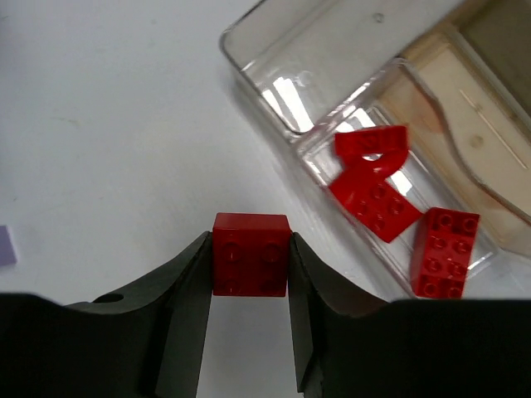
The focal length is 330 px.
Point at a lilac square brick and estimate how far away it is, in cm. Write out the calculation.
Position in the image: (8, 257)
Edge pixels: (8, 232), (8, 264)
Apparent span = 264 − 232 = 32 px
Actual span ≈ 2.6 cm
Distance = focal length × actual span / apparent span = 330 × 2.6 / 32 = 26.8 cm
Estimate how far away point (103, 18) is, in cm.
25.3
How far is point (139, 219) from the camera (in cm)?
25.5
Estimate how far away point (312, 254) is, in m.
0.116
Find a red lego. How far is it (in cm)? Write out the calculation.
Position in the image: (250, 242)
Edge pixels: (250, 295), (252, 214)
Apparent span = √((252 − 250)² + (295 − 214)²) = 81 px
Actual span ≈ 3.5 cm
Distance = focal length × actual span / apparent span = 330 × 3.5 / 81 = 14.3 cm
